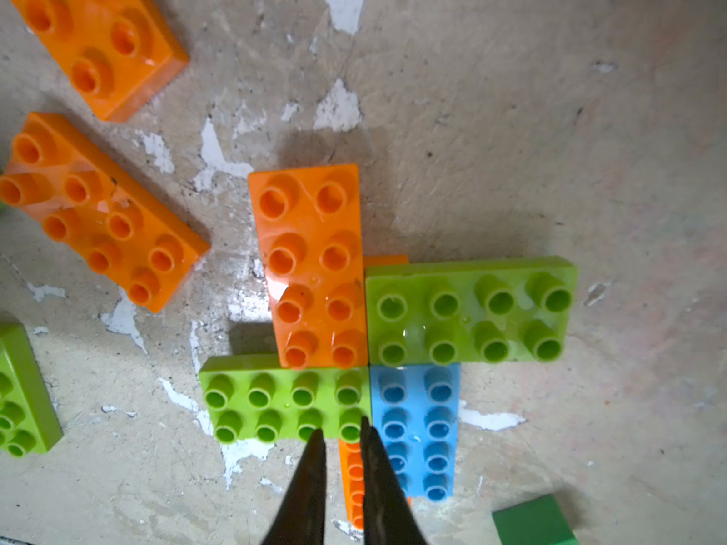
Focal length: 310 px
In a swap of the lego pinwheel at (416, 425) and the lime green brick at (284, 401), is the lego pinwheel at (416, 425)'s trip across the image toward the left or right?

left

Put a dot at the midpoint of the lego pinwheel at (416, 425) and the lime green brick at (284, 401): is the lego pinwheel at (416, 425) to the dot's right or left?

right

